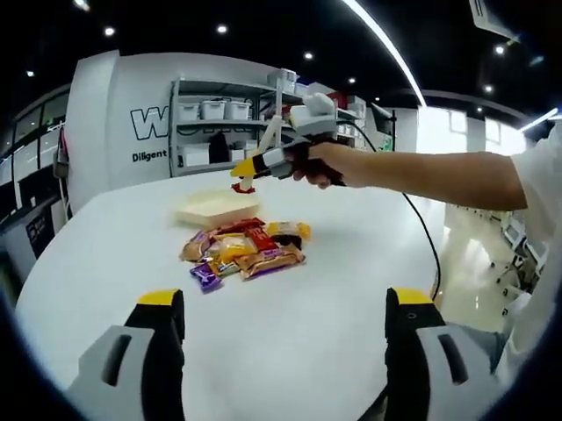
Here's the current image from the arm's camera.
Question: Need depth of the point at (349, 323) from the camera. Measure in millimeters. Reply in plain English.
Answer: Measured from the camera, the point at (349, 323) is 144 millimeters away.

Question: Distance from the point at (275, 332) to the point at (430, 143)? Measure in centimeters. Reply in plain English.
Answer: Going straight from the point at (430, 143) to the point at (275, 332) covers 542.1 centimeters.

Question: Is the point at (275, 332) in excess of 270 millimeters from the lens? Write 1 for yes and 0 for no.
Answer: 0

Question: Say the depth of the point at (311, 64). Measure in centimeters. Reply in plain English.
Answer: The range from the camera to the point at (311, 64) is 300.5 centimeters.

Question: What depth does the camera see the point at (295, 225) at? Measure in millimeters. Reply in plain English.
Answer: In camera coordinates, the point at (295, 225) has a depth of 313 millimeters.

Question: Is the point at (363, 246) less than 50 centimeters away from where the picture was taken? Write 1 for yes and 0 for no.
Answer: 1

